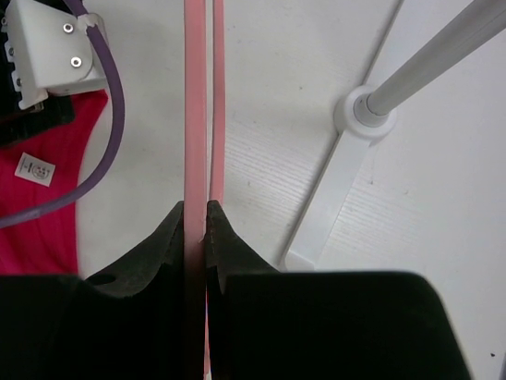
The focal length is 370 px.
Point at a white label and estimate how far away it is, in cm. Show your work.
Location: (32, 169)
Opposite edges: (19, 164), (52, 176)
Span in pixels = sqrt((52 - 19)**2 + (176 - 164)**2) = 35 px
Physical span ~ 3.4 cm
Distance = focal length * physical span / span in pixels = 370 * 3.4 / 35 = 35.9 cm
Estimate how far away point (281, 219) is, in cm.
36.8
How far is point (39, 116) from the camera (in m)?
0.268
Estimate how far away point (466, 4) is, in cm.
42.4
